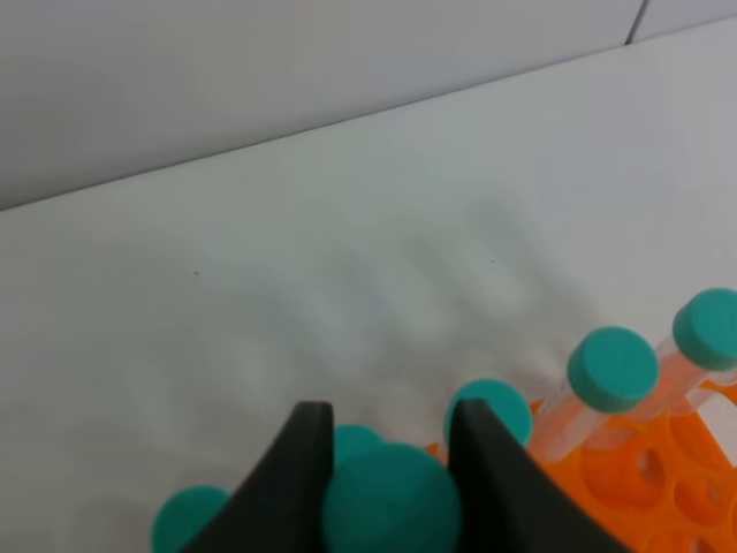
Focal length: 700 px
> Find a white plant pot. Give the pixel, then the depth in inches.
This image doesn't seem to have a white plant pot in it.
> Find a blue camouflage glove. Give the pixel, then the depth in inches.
There isn't a blue camouflage glove in this view.
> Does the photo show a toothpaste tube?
no
> camera to point 686,438 longer than camera to point 663,328?
no
